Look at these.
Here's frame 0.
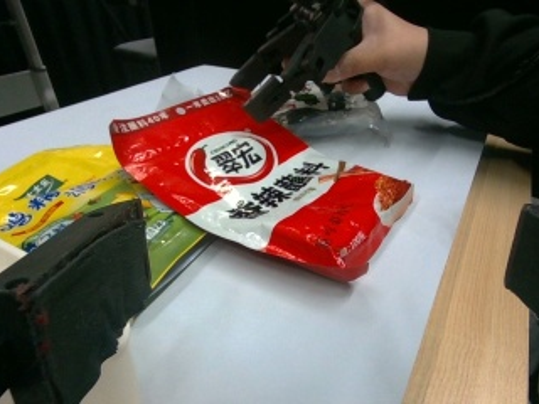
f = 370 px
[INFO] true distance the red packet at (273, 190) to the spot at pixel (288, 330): 11.9 centimetres
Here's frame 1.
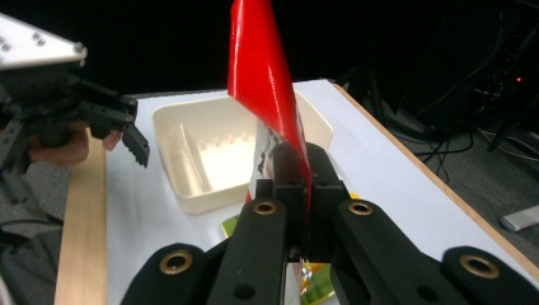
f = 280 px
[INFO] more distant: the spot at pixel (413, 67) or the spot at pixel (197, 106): The spot at pixel (413, 67)
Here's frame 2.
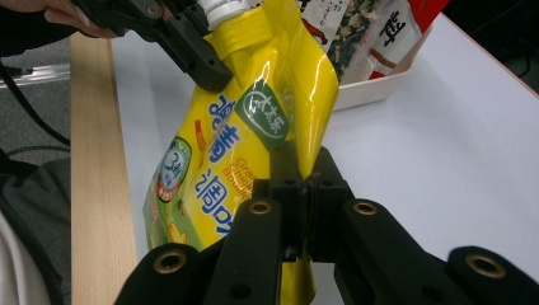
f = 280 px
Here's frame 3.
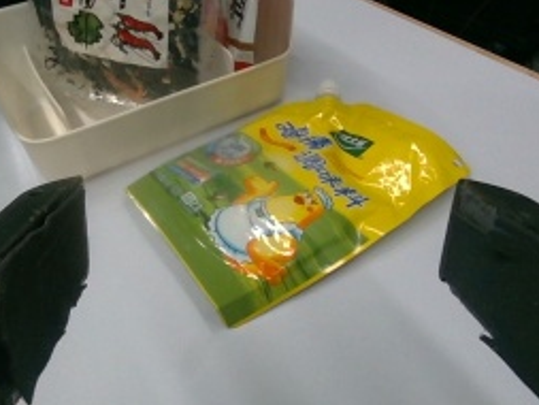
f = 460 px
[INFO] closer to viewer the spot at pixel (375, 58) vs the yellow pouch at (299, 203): The yellow pouch at (299, 203)
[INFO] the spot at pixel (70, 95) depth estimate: 38.8 centimetres
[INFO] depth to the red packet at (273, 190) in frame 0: 28.5 centimetres
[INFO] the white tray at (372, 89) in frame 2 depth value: 28.8 centimetres
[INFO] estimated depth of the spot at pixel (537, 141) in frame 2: 31.6 centimetres
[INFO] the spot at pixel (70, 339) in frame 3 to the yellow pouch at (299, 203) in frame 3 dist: 15.5 centimetres
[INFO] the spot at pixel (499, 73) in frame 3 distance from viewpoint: 43.5 centimetres
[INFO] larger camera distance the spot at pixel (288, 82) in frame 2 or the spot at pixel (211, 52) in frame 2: The spot at pixel (211, 52) in frame 2
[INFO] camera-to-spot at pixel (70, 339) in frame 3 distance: 25.0 centimetres
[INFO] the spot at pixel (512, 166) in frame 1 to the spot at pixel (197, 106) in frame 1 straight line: 183.6 centimetres
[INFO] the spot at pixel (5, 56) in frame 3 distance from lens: 35.0 centimetres
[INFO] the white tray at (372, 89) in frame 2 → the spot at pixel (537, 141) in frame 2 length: 21.0 centimetres
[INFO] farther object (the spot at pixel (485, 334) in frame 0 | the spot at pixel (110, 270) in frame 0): The spot at pixel (485, 334) in frame 0
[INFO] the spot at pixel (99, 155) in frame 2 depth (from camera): 28.1 centimetres
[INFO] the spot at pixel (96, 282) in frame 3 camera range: 27.6 centimetres
